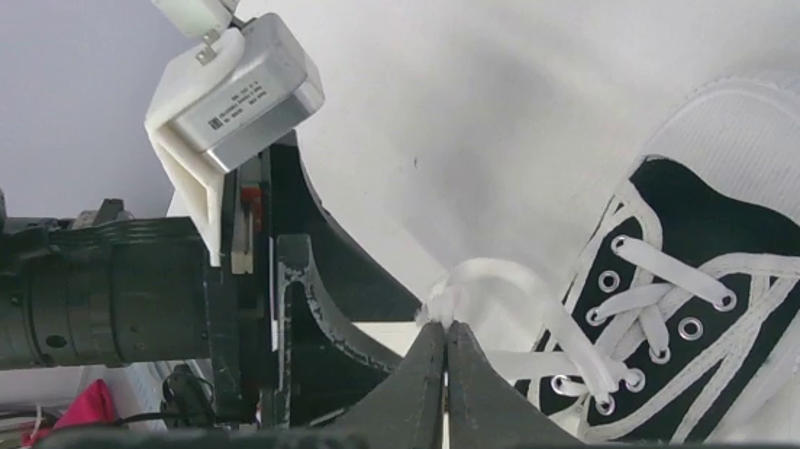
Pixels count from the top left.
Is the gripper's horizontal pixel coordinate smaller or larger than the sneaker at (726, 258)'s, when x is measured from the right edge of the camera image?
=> larger
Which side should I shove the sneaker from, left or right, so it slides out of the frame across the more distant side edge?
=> right
